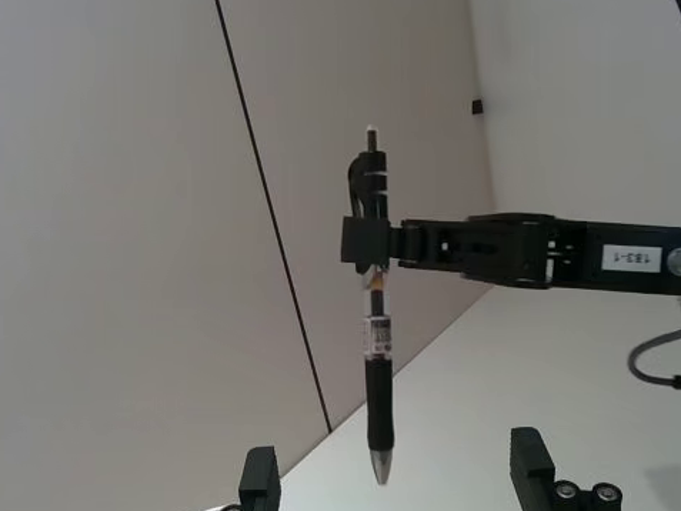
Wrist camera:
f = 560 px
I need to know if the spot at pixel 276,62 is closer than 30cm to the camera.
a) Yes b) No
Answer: b
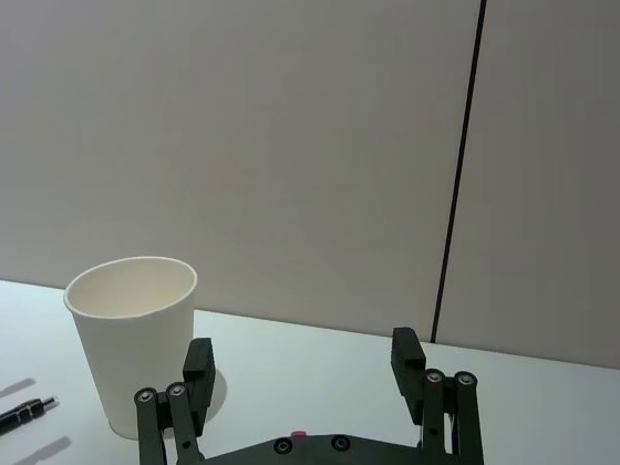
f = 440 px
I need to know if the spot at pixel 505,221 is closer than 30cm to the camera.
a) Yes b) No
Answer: b
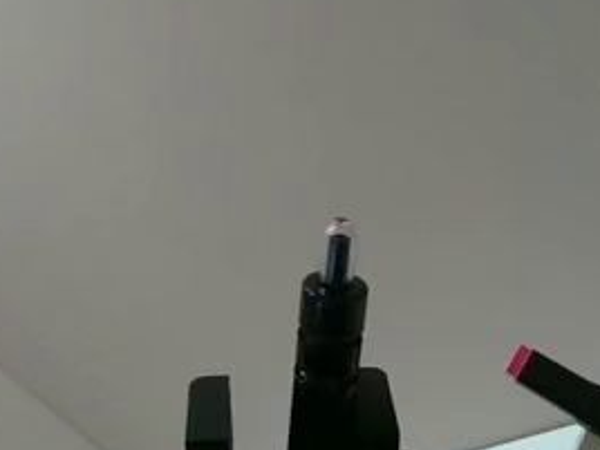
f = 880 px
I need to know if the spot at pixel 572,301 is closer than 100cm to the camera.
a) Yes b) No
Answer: a
